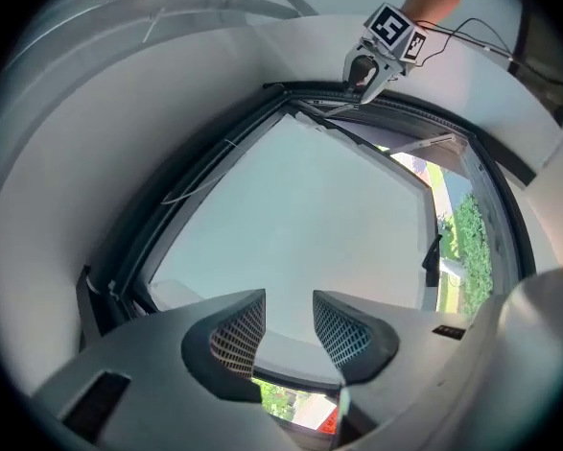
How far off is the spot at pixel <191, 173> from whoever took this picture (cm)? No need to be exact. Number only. 28
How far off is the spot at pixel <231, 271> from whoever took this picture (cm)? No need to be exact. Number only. 32
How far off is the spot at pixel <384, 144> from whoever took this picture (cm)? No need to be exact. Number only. 48
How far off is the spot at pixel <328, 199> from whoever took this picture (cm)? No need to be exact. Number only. 41
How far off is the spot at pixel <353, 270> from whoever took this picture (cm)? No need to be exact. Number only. 35
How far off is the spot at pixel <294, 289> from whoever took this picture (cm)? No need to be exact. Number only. 32
